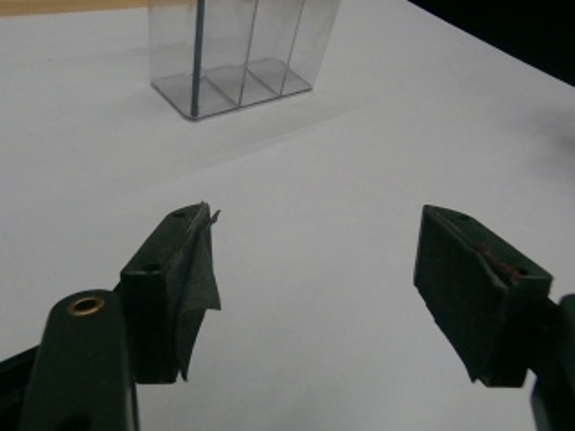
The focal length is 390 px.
Using depth, how far is point column 446, row 252 from point column 374, row 42 (m)?
Answer:
0.426 metres
Using depth, how far is point column 27, row 343 from point column 85, row 309 (m)?
Answer:
0.104 metres
Using depth, how far is point column 236, row 370 from point column 464, row 87 (m)?
Answer:
0.394 metres
i need the depth for point column 236, row 370
I need it in m.
Answer:
0.158 metres
I'm trying to figure out if point column 27, row 343 or point column 446, row 252 is closer to the camera. Which?
Answer:
point column 446, row 252
